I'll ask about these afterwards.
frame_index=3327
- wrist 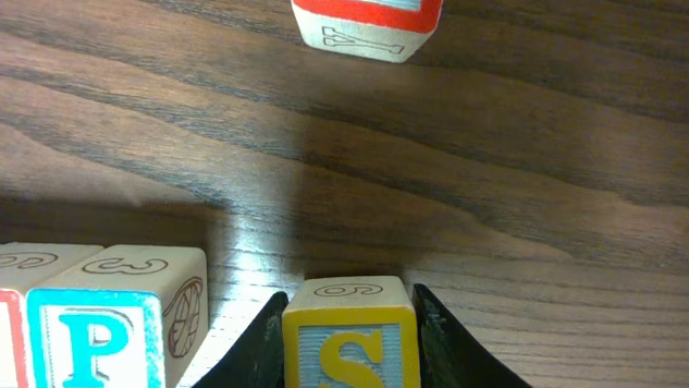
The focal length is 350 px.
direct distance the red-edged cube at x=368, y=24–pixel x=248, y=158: 5.2 centimeters.
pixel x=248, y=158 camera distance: 10.4 centimeters.
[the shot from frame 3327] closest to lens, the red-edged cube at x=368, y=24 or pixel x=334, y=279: The red-edged cube at x=368, y=24.
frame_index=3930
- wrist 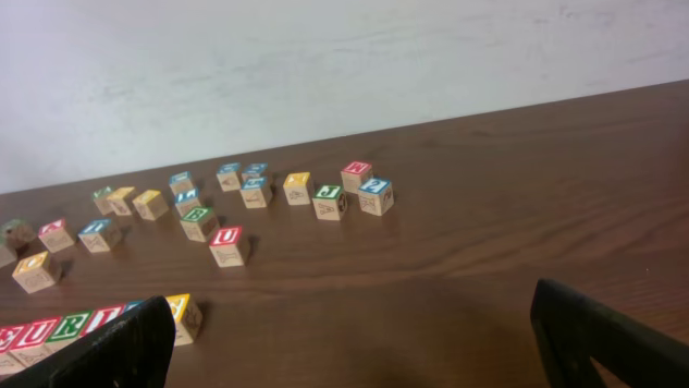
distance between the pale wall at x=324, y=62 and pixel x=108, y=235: 39.2 centimeters.
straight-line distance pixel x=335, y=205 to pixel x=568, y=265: 23.0 centimeters.
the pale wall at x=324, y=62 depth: 55.6 centimeters.
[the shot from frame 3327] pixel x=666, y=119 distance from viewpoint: 10.6 centimeters.
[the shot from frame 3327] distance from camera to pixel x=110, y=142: 10.2 centimeters.
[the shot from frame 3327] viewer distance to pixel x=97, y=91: 10.0 centimeters.
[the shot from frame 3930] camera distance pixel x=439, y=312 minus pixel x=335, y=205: -11.6 centimeters.
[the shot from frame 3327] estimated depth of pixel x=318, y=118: 10.3 centimeters.
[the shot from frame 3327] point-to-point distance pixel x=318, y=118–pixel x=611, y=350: 12.3 centimeters.
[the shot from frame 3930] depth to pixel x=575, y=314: 7.7 centimeters.
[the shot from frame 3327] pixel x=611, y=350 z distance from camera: 11.8 centimeters.
